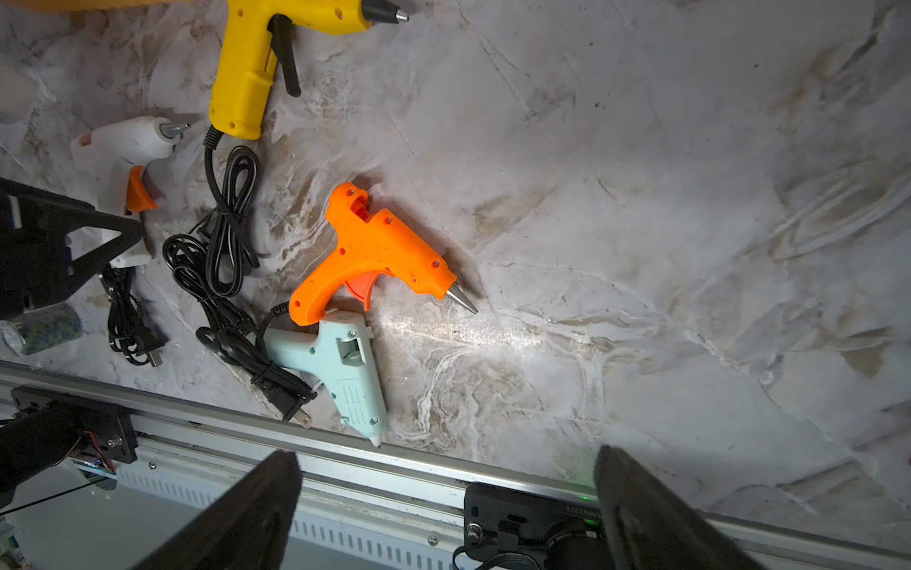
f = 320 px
Quick one: depth of the orange gun at pixel [377, 248]? A rough figure will do. 22 cm
What about the yellow glue gun at pixel [261, 20], within 50 cm of the jaw tips? (yes/no) yes
Where does the orange gun at pixel [377, 248] sit laterally compared with the fingertips? A rough figure will do. 5 cm left
What forward distance along the approach axis separates the fingertips from the white glue gun at pixel [115, 151]? A rough figure will do. 21 cm
